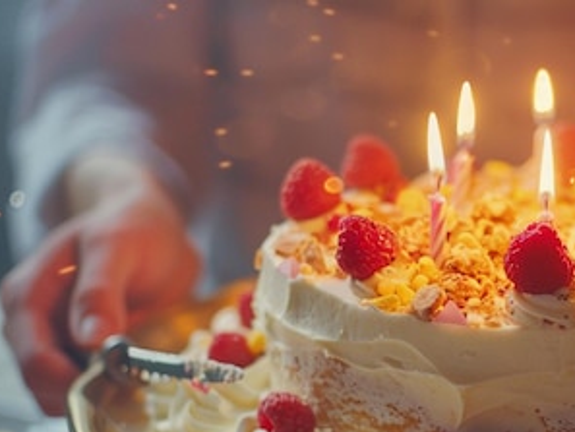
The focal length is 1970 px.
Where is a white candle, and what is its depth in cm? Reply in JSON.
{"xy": [438, 186], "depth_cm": 81.5}
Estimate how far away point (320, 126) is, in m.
1.047
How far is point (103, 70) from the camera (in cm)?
101.3
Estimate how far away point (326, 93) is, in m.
1.034
